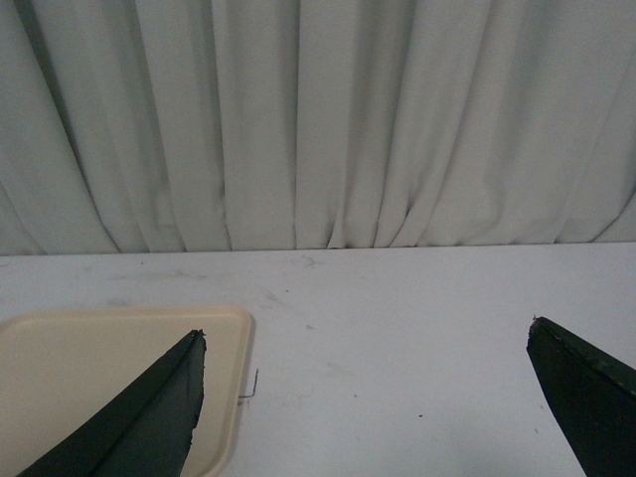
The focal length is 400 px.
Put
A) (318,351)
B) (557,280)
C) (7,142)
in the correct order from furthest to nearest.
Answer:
(557,280) > (7,142) > (318,351)

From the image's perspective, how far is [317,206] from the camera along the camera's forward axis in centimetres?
58.7

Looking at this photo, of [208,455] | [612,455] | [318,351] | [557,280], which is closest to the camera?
[612,455]

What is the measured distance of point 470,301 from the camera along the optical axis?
0.533 metres

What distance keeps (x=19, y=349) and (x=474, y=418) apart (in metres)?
0.504

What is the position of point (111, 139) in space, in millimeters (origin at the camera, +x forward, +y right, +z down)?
(513, -270, -135)

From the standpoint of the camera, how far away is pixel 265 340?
0.471 metres

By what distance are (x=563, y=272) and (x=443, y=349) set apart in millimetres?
271

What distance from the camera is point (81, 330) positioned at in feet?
1.572

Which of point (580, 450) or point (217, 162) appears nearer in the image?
point (580, 450)

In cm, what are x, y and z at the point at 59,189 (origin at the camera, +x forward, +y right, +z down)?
(55.0, -36.4, -7.6)

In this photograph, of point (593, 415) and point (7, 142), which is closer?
point (593, 415)

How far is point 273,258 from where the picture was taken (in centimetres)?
62.4

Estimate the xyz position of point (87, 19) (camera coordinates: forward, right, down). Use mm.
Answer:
(426, -251, -244)

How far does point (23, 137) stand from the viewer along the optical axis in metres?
0.502

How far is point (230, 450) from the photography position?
34.5cm

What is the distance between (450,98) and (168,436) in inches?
19.80

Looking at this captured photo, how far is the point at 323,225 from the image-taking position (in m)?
0.613

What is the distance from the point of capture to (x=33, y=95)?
47.6cm

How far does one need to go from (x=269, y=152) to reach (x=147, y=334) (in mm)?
277

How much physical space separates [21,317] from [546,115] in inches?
28.34

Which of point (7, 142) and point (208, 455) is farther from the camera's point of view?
point (7, 142)

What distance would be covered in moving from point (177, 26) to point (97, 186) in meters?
0.252
